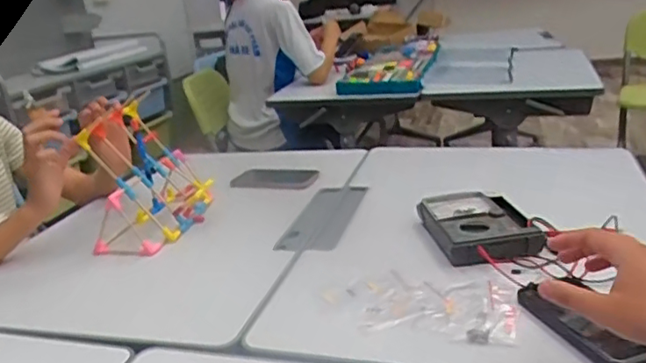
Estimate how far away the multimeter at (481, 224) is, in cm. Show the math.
Opposite edges: (437, 245), (543, 231)
Real span ≈ 14.2 cm
Apparent span = √((543 − 437)² + (245 − 231)²) = 107 px
Focal length ≈ 580 px
Depth = focal length × real span ÷ apparent span = 580 × 14.2 ÷ 107 = 77.0 cm
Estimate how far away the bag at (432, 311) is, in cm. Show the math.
Opposite edges: (323, 298), (518, 313)
Real span ≈ 22.5 cm
Apparent span = √((518 − 323)² + (313 − 298)²) = 196 px
Depth = focal length × real span ÷ apparent span = 580 × 22.5 ÷ 196 = 66.6 cm
